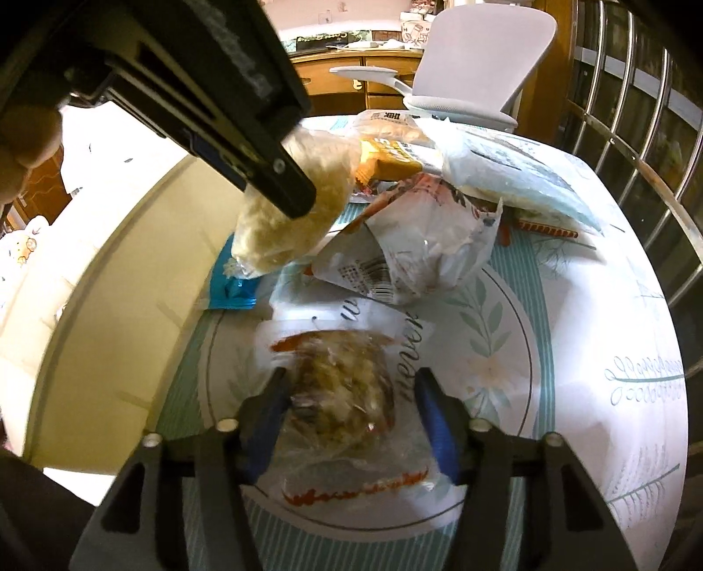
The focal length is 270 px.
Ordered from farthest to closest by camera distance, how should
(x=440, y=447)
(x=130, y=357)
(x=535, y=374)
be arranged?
(x=535, y=374) > (x=130, y=357) > (x=440, y=447)

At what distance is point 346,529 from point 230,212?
0.224m

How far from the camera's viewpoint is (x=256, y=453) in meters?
0.070

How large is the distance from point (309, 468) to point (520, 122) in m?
0.919

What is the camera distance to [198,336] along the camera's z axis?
0.162 meters

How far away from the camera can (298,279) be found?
0.595 feet

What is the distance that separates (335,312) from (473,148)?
144mm

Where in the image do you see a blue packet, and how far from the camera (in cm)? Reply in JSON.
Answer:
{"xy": [233, 281], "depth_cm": 16.3}

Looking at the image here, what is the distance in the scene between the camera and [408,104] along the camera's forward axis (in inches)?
12.53

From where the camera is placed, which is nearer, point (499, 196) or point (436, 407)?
point (436, 407)

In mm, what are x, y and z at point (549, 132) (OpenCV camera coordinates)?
(565, -488, 502)

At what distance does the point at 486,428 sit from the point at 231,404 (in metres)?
0.131

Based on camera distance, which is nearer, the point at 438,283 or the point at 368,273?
the point at 438,283

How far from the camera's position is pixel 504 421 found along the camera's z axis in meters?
0.120

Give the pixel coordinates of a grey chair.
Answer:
(475, 57)

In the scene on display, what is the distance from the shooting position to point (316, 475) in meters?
0.115

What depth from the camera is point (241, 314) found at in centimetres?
16.9

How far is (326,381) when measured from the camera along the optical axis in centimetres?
12.4

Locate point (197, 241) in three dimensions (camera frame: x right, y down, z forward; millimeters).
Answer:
(-105, -41, 158)

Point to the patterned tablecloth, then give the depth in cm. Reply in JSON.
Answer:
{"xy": [505, 352], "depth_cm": 14.1}
